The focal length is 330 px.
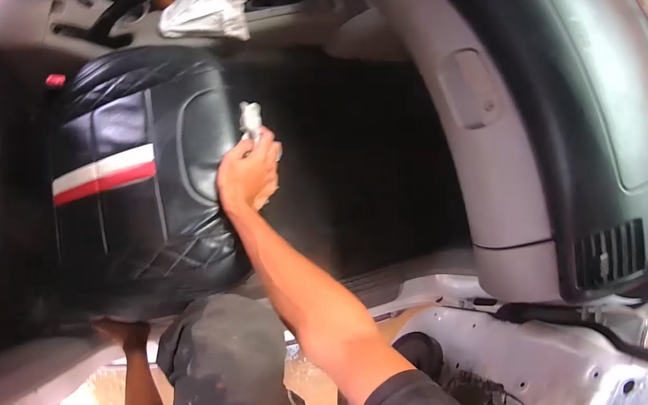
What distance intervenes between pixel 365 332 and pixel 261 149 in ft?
1.091

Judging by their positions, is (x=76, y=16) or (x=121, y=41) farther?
(x=121, y=41)

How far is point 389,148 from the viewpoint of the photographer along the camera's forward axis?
0.931 meters

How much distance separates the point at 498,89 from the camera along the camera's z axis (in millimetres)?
328

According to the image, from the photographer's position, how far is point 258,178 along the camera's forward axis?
501 millimetres

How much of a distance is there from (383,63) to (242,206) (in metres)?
0.582

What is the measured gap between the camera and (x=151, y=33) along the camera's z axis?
0.558 meters

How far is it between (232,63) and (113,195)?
1.263 ft

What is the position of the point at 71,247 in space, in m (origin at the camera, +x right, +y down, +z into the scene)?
(-0.438, 0.088, 0.444)

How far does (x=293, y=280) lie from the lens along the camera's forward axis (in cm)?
35.7

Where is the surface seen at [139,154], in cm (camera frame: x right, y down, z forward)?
(-30.3, -7.8, 47.1)

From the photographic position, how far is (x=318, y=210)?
0.891m

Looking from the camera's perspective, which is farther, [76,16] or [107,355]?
[107,355]

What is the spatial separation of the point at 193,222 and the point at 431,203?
31.42 inches

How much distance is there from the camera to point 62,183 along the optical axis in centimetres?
45.4

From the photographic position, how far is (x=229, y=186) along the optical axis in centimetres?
47.4

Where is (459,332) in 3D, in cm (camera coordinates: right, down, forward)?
(28.6, 26.6, 59.3)

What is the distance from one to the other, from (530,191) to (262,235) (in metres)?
0.330

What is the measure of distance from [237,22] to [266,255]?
452 mm

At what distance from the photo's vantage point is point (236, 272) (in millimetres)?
496
